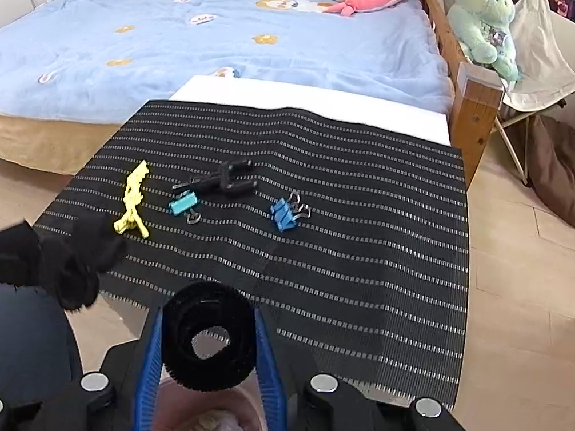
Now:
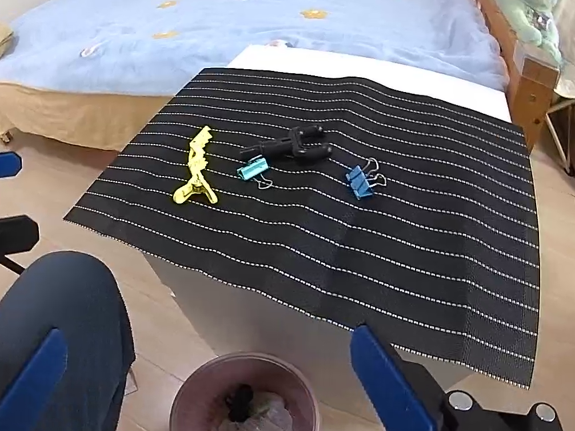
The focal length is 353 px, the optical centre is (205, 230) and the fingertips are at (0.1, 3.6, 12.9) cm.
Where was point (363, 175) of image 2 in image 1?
[287, 207]
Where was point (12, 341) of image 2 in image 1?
out of view
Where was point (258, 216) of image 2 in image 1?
[185, 249]
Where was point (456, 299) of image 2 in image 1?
[374, 326]
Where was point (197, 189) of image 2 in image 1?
[130, 224]
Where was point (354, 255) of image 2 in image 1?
[273, 285]
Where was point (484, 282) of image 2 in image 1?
[405, 308]
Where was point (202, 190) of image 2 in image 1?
[135, 224]
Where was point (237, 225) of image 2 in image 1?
[166, 258]
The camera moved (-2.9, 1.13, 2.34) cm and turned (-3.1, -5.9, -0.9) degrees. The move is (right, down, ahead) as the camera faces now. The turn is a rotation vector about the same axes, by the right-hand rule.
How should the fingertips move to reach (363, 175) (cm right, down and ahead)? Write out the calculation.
Same point in image 1: (287, 207)
Lens distortion: too large to triangulate
Depth: about 26.8 cm
Right of the camera: about 13.0 cm
Down from the camera: about -4.5 cm
Offset = (right, down, depth) - fingertips = (13.0, -4.5, 26.8) - (0.1, 3.6, 12.9) = (12.9, -8.1, 13.9) cm
Between the fingers? no
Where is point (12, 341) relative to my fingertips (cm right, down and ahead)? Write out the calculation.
Same point in image 1: out of view, so can't triangulate
Depth: about 26.6 cm
Right of the camera: about -17.0 cm
Down from the camera: about 9.8 cm
Offset = (right, down, depth) - fingertips = (-17.0, 9.8, 26.6) - (0.1, 3.6, 12.9) = (-17.1, 6.2, 13.7) cm
Between the fingers? no
